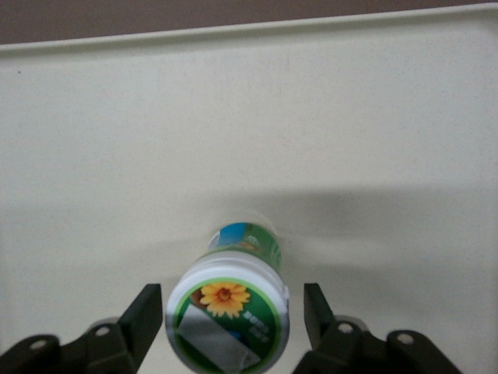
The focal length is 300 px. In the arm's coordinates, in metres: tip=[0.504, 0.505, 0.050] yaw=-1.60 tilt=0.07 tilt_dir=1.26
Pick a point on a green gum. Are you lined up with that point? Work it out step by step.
Green gum: pixel (230, 311)
Where the gripper would land: (233, 290)
Gap right in the image ~ 0.003 m
Gap up in the image ~ 0.005 m, after correcting for the viewing angle (in raw pixels, the point is below the landing spot)
Image right, in the arm's axes = (cos(yaw), sin(yaw)) = (cos(-1.60), sin(-1.60)) = (-0.029, -1.000)
Image up, in the arm's axes = (-sin(yaw), cos(yaw)) = (1.000, -0.029)
Move = gap right * image right + gap up * image up = 0.003 * (-0.029, -1.000) + 0.005 * (1.000, -0.029) = (0.005, -0.003) m
Goal = tip + move = (0.504, 0.505) + (0.005, -0.003) = (0.509, 0.502) m
Distance to move = sqrt(0.005**2 + (-0.003)**2) = 0.006 m
Lined up (within 0.02 m)? 0.006 < 0.02, so yes
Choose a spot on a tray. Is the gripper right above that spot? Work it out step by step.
Tray: pixel (117, 141)
Where the gripper would land: (233, 290)
Gap right in the image ~ -0.086 m
Gap up in the image ~ 0.081 m
Image right, in the arm's axes = (cos(yaw), sin(yaw)) = (cos(-1.60), sin(-1.60)) = (-0.029, -1.000)
Image up, in the arm's axes = (-sin(yaw), cos(yaw)) = (1.000, -0.029)
Move = gap right * image right + gap up * image up = -0.086 * (-0.029, -1.000) + 0.081 * (1.000, -0.029) = (0.083, 0.084) m
Goal = tip + move = (0.504, 0.505) + (0.083, 0.084) = (0.587, 0.589) m
Distance to move = sqrt(0.083**2 + 0.084**2) = 0.118 m
Lined up (within 0.02 m)? 0.118 >= 0.02, so no
